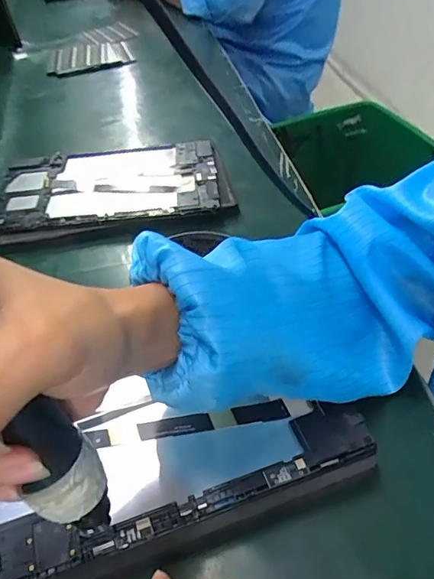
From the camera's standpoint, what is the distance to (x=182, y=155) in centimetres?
56.4

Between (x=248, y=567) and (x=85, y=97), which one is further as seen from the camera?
(x=85, y=97)

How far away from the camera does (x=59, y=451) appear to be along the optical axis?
181 millimetres

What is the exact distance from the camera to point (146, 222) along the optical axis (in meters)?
0.479

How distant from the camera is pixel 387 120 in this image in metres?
0.974

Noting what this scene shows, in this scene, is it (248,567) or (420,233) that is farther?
(420,233)

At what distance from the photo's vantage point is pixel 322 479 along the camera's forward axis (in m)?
0.259

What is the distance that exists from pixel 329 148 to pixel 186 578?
0.872 metres

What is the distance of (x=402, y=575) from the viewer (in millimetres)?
240

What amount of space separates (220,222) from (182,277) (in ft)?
0.980

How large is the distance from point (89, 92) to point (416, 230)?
0.607m

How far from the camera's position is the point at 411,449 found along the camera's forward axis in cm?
29.4

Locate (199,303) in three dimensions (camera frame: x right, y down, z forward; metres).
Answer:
(-0.008, 0.007, 0.200)

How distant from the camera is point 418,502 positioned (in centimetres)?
26.9

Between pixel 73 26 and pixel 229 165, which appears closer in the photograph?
pixel 229 165

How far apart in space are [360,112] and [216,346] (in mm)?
876

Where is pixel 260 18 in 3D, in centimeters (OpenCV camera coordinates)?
(8.8, -52.3, 98.5)

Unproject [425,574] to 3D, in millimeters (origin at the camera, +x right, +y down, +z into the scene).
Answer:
(117, 159, 239)

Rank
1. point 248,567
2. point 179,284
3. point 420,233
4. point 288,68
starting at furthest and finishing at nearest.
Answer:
point 288,68 > point 420,233 > point 248,567 > point 179,284

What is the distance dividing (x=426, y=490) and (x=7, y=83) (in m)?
0.804

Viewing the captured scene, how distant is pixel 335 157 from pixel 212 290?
85.0cm

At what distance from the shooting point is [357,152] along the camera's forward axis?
38.98 inches

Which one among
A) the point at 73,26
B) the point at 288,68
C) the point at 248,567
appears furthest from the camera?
the point at 288,68
